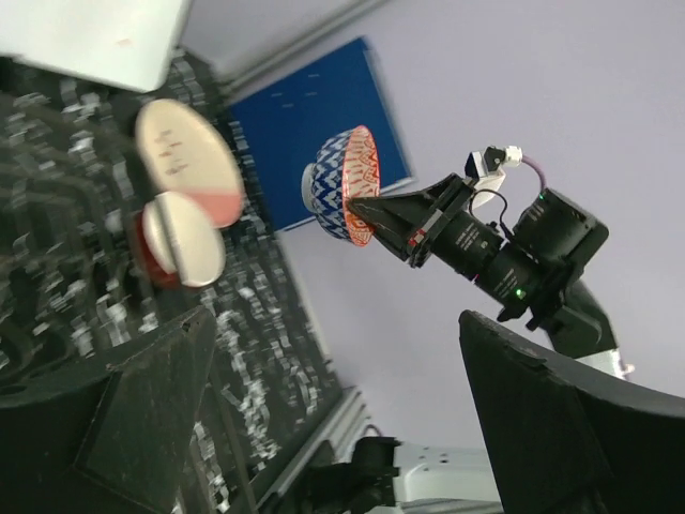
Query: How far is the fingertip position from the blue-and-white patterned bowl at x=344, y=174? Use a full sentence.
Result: The separation between the fingertips and the blue-and-white patterned bowl measures 0.283 meters.
